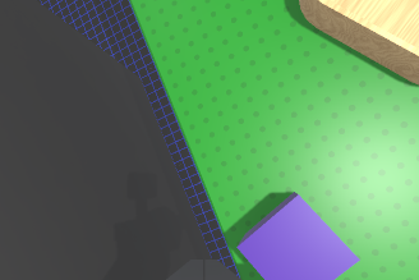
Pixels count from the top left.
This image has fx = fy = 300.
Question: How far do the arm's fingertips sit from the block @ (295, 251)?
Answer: 53 millimetres

